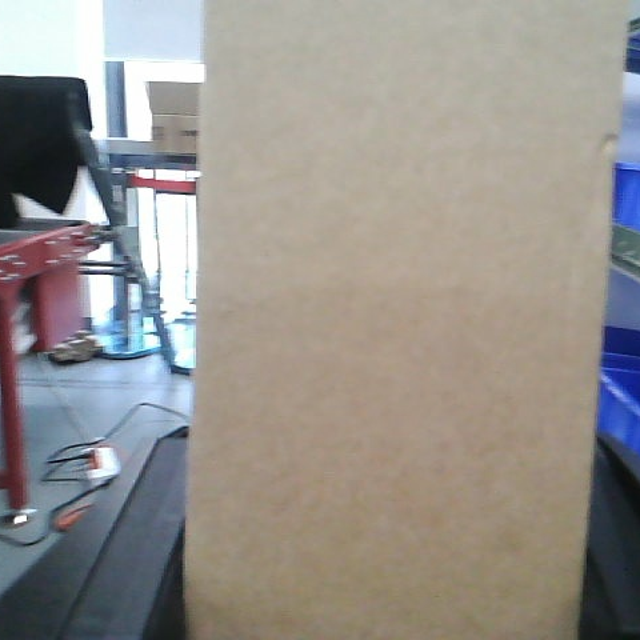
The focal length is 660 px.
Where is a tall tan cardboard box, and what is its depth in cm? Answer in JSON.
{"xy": [407, 154], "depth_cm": 7.2}
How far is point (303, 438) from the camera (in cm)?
7.5
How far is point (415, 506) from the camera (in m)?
0.077
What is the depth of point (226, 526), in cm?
7.8
